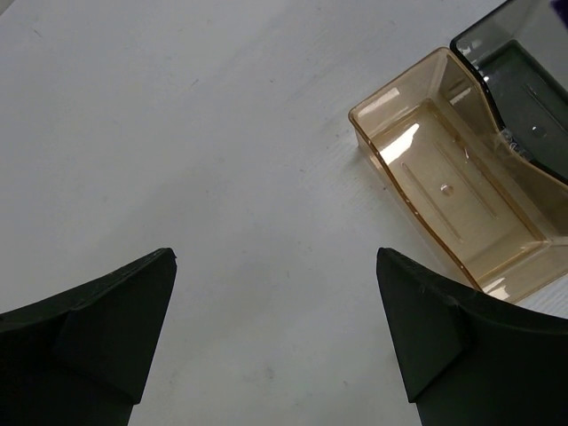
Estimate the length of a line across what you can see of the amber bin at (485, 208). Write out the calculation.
Real size: about 18.8 cm
Opposite edges: (398, 76), (547, 283)
Size in pixels = sqrt((547 - 398)^2 + (283 - 76)^2) = 255 px
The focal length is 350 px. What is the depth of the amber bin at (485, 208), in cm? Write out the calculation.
Distance = focal length * real size / size in pixels = 350 * 18.8 / 255 = 25.8 cm
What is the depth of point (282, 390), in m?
0.290
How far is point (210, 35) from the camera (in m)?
0.352
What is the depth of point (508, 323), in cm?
6.7
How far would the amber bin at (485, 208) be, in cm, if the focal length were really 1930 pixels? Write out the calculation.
Distance = focal length * real size / size in pixels = 1930 * 18.8 / 255 = 142.3 cm
